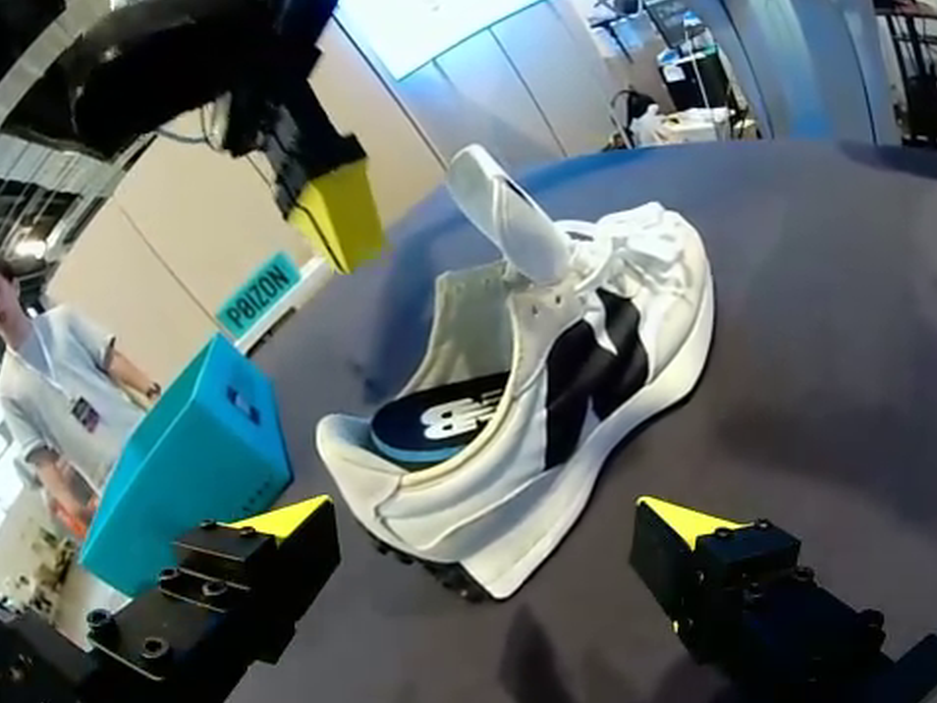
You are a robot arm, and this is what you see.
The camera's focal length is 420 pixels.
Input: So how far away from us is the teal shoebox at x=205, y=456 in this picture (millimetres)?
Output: 338 millimetres
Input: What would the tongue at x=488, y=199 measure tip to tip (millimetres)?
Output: 74 millimetres
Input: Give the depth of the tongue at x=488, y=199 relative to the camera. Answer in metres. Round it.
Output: 0.16 metres
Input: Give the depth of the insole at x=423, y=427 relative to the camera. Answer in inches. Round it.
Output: 8 inches
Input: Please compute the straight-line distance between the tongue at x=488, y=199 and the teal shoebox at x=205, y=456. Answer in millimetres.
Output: 375 millimetres
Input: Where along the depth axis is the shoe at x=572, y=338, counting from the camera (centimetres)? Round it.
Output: 19 centimetres
